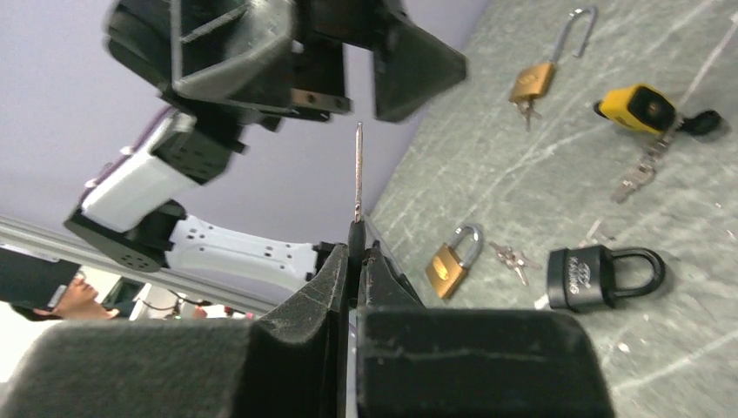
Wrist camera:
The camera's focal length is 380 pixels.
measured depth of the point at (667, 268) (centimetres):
28.7
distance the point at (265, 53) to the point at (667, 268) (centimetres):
32.0
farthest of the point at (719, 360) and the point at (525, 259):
point at (525, 259)
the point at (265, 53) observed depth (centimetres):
14.6
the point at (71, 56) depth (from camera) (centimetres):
64.6
